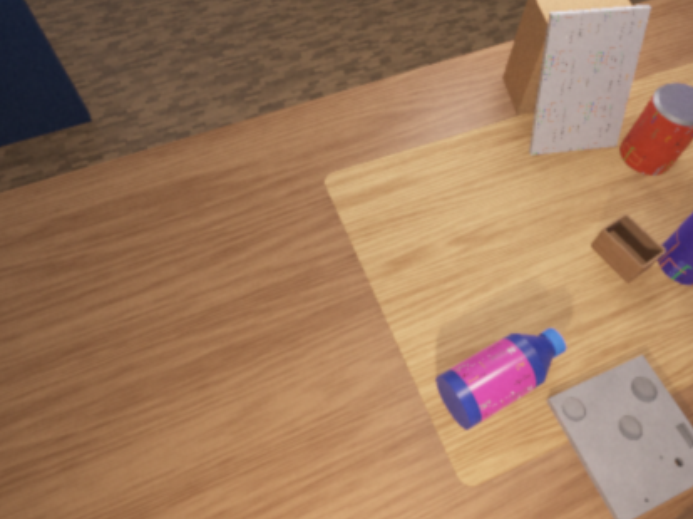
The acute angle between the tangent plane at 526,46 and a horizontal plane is 90°.
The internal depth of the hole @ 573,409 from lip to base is 0.5 cm.
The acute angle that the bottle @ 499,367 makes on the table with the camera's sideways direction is 29°.
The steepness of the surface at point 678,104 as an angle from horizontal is 0°.
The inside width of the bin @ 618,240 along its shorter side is 3.9 cm.
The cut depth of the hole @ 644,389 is 0.8 cm.
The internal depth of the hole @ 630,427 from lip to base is 0.8 cm.
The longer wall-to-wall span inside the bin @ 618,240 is 6.1 cm.
